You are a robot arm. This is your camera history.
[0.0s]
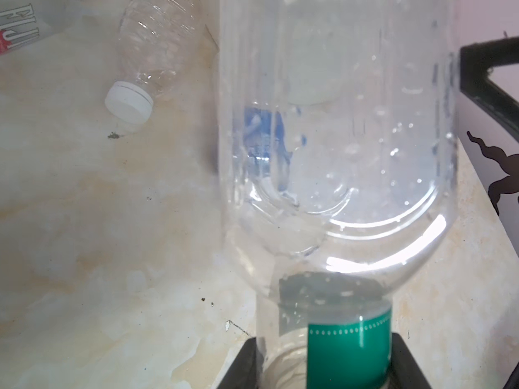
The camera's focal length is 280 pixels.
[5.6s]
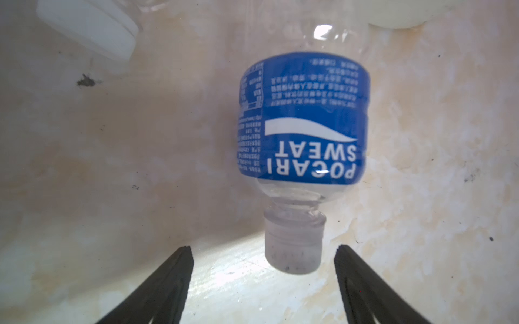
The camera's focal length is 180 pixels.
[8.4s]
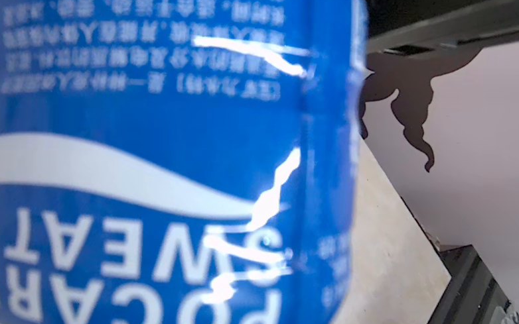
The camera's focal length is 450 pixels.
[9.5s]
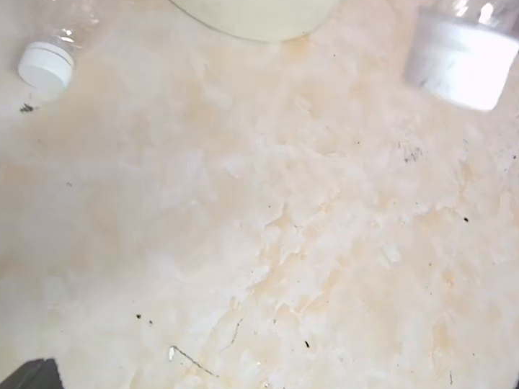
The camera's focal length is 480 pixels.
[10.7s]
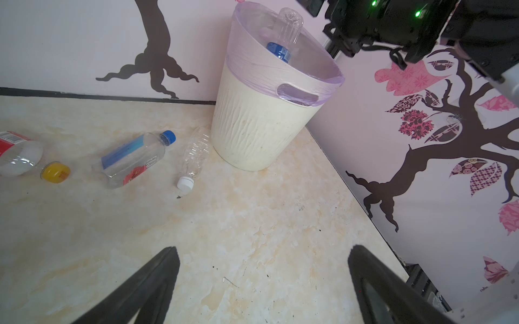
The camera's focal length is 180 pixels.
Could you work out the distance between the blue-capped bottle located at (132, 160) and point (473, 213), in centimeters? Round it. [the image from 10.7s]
Looks like 87 cm.
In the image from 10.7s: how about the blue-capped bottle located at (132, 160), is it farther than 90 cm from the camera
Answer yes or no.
no
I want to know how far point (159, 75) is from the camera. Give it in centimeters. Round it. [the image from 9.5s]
It's 39 cm away.
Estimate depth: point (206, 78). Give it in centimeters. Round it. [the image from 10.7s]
Its depth is about 60 cm.
